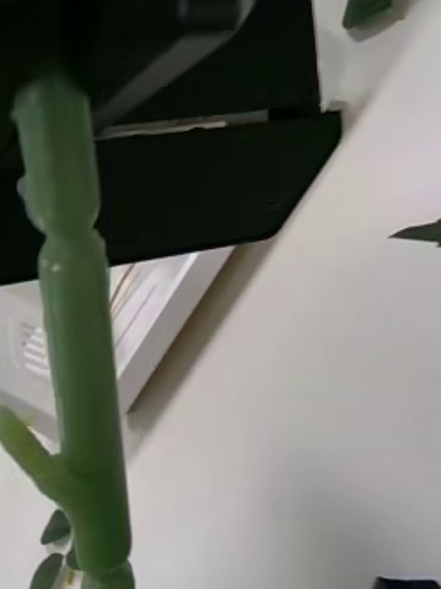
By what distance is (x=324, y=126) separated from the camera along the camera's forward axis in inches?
4.46

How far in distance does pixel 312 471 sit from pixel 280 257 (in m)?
0.175

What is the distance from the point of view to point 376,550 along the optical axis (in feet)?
1.008

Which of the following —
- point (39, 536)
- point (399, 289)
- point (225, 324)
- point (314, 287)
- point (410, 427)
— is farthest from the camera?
point (39, 536)

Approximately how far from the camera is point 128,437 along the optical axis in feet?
1.806

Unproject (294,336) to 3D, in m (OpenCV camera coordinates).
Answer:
(0.044, 0.025, 0.433)

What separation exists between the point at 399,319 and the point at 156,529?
209 millimetres

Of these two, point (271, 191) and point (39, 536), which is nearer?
point (271, 191)

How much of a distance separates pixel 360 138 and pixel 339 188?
0.040 m

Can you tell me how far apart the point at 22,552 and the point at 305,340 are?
0.360m

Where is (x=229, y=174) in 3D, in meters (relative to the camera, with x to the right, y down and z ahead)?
(0.001, -0.019, 0.107)

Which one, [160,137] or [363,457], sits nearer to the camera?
[160,137]

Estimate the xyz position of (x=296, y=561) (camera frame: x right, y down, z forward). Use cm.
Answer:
(3.5, 12.6, 34.2)

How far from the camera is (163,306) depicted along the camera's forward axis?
51.5 cm

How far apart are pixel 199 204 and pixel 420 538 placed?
9.16 inches

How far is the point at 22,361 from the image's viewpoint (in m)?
0.585

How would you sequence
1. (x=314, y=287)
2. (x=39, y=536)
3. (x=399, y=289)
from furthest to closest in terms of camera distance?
(x=39, y=536) > (x=314, y=287) > (x=399, y=289)

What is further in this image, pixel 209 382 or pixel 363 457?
pixel 209 382

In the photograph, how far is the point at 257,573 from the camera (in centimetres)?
35.9

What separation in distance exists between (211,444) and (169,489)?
0.151 feet

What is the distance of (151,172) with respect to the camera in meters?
0.102

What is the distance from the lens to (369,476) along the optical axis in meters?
0.331

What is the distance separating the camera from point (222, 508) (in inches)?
16.09
